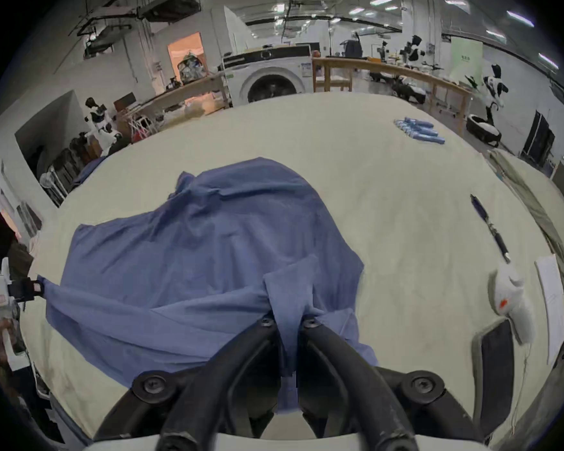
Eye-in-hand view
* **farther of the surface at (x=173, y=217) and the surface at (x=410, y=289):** surface at (x=173, y=217)
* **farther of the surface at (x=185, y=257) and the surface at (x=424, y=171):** surface at (x=424, y=171)
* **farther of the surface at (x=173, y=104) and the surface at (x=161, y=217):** surface at (x=173, y=104)
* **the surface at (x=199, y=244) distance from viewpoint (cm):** 22.7
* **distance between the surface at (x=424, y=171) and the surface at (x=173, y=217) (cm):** 45.0
